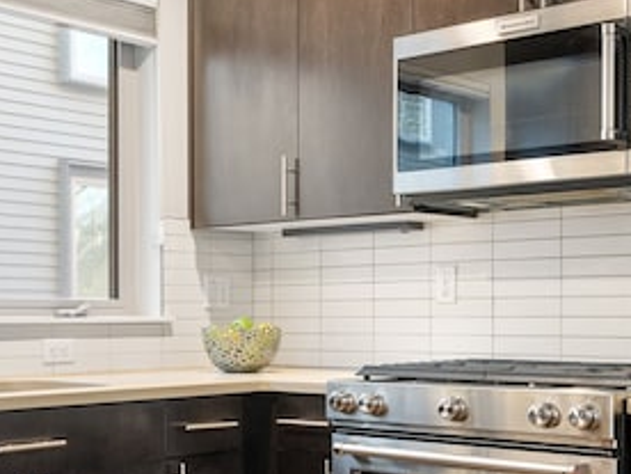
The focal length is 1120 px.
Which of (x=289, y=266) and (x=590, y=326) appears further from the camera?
(x=289, y=266)

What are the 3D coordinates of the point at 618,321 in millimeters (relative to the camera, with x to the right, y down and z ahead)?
(829, 234, 3087)

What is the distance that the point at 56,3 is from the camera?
344 centimetres

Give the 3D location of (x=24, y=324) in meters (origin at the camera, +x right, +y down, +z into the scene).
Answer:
(-0.86, 0.25, 3.24)

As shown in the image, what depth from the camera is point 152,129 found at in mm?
3736

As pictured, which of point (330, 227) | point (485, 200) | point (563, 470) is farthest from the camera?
point (330, 227)

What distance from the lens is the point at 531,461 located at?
8.08 feet

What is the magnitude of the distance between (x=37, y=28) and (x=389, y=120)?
45.8 inches

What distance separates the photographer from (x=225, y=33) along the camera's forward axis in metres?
3.70

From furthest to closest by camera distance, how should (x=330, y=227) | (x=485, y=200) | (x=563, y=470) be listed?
(x=330, y=227) > (x=485, y=200) > (x=563, y=470)

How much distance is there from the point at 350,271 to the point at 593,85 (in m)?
1.24

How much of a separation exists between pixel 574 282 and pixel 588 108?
2.14 ft

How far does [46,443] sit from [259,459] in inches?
28.3

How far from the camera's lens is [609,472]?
2354 mm

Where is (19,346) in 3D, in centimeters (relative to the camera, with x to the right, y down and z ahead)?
(-87, 32, 324)

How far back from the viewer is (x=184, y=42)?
381cm

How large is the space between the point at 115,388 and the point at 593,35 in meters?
1.42

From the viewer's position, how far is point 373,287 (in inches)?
143

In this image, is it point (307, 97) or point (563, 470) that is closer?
point (563, 470)

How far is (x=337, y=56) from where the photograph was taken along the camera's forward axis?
3378mm

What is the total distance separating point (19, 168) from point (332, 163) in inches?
38.1

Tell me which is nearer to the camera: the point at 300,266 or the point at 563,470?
the point at 563,470

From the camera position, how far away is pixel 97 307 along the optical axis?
3.60 metres
